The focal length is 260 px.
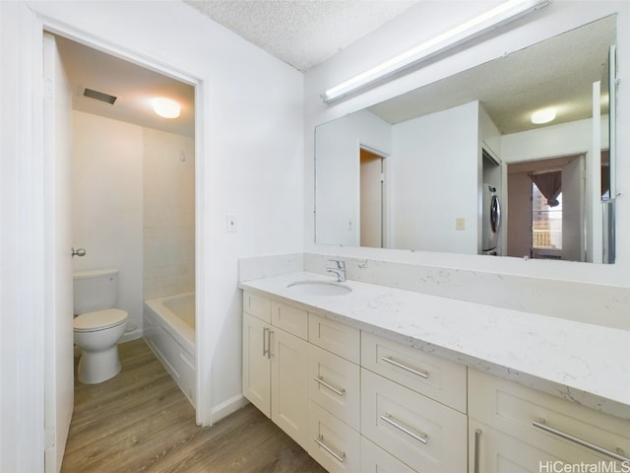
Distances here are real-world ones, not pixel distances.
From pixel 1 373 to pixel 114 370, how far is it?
1264 millimetres

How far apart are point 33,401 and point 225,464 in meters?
0.84

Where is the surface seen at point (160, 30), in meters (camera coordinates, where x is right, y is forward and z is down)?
(-0.77, 1.32, -1.03)

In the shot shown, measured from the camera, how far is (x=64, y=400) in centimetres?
131

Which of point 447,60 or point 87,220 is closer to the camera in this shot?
point 447,60

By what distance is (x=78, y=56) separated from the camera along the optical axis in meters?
1.46

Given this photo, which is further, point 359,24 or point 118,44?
point 359,24

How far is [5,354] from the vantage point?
37.1 inches

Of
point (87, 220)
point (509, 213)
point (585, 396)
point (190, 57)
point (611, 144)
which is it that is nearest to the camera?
point (585, 396)

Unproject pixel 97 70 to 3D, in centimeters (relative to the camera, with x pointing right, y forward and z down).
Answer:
(-132, 161, -101)

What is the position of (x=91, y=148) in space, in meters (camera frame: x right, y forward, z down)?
(-2.05, 2.43, -0.81)

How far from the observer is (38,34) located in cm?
102

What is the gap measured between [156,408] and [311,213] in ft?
5.29

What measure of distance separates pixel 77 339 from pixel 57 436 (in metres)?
0.92

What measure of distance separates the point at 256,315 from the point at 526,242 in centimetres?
137

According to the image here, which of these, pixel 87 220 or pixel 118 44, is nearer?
pixel 118 44

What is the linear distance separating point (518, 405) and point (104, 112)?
328cm

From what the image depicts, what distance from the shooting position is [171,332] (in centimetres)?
202

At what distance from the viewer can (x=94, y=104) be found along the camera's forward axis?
2.16m

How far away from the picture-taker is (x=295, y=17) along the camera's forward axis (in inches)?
57.0

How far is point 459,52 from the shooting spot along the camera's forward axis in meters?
1.26

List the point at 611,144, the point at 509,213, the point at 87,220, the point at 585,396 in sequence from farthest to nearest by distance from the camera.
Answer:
the point at 87,220, the point at 509,213, the point at 611,144, the point at 585,396

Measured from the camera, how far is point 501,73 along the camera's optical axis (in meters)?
1.17
